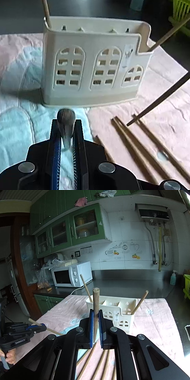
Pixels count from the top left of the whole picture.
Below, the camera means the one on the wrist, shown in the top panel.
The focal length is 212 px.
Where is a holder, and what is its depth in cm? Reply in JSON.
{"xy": [95, 70], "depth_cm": 33.9}
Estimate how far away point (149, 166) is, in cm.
28.2
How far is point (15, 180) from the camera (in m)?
0.07
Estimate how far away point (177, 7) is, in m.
0.82
